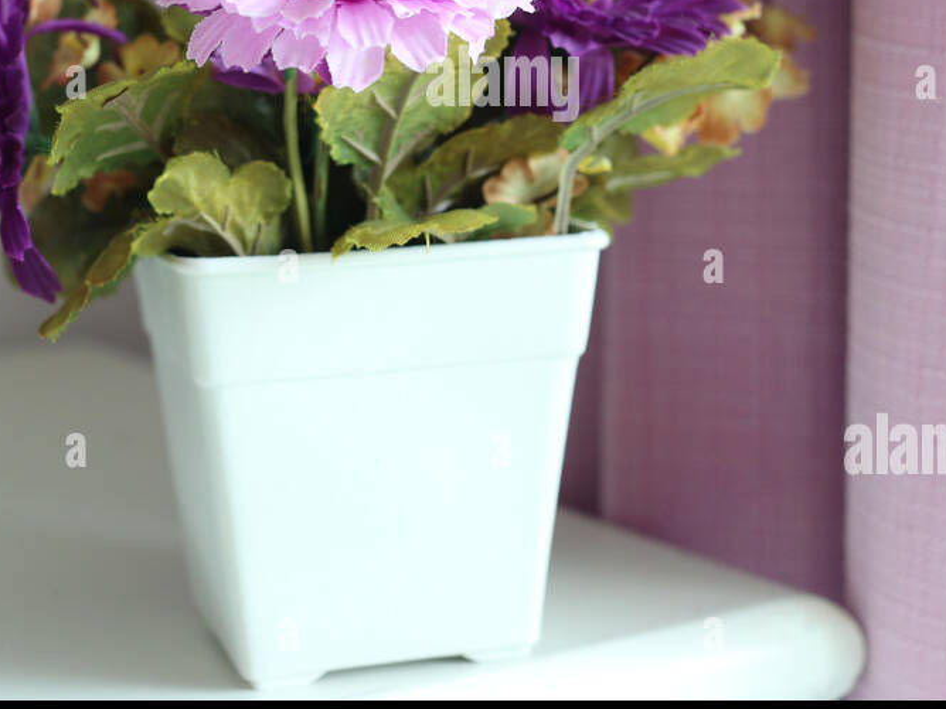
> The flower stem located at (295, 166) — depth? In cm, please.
The depth is 50.6 cm.
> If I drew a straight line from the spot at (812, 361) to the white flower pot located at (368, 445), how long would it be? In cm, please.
Estimated: 15.5 cm.
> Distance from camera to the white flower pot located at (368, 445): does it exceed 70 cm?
no
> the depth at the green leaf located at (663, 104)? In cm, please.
52.9 cm.
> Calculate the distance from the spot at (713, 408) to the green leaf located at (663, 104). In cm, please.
13.3 cm or so.
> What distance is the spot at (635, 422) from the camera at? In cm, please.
It's about 64.8 cm away.
